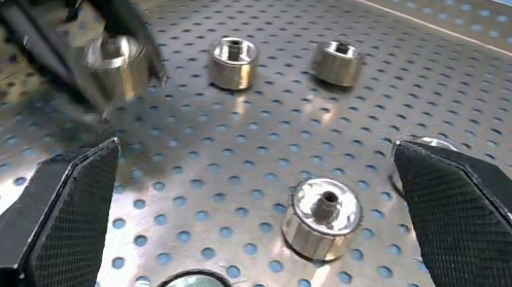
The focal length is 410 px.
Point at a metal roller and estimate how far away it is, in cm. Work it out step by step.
Location: (322, 216)
Edges: (308, 257), (336, 181)
Size in the image = √((336 - 308)² + (257 - 181)²) = 81 px
True size ≈ 4.0 cm
Depth = focal length · true size / size in the image = 410 · 4.0 / 81 = 20.2 cm
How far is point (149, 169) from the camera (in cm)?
24.1
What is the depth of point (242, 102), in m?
0.289
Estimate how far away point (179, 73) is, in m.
0.306
